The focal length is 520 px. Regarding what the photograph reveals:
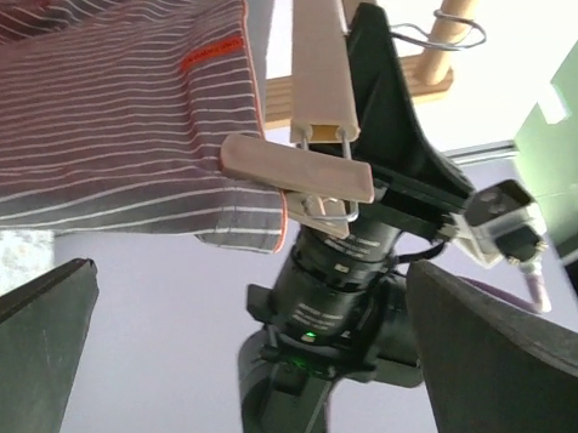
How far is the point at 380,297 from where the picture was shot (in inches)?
13.60

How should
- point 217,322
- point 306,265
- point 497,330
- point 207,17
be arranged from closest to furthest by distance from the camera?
1. point 497,330
2. point 207,17
3. point 306,265
4. point 217,322

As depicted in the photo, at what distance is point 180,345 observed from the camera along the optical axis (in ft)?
3.152

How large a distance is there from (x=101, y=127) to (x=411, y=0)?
1.994 ft

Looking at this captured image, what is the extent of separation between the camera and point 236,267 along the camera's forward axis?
1.019 metres

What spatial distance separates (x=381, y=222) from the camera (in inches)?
11.69

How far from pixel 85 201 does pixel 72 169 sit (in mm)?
14

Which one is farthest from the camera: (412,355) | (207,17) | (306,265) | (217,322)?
(217,322)

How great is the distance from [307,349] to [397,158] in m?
0.139

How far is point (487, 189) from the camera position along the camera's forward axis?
1.100 ft

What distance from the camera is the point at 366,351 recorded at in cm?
35.3

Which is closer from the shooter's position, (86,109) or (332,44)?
(86,109)

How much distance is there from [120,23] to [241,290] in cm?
79.3

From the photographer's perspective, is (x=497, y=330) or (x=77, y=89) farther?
(x=77, y=89)

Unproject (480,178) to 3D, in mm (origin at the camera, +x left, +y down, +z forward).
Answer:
(-383, -77, 1071)

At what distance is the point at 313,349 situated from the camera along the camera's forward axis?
346mm

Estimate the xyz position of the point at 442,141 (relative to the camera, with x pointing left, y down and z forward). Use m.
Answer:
(-0.304, -0.151, 1.054)

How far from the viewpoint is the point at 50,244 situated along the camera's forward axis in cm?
92.5

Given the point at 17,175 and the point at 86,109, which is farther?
the point at 86,109

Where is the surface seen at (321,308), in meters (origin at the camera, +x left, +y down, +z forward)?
(-0.020, 0.059, 0.337)

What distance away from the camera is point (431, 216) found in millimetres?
297

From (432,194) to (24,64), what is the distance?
0.710 feet
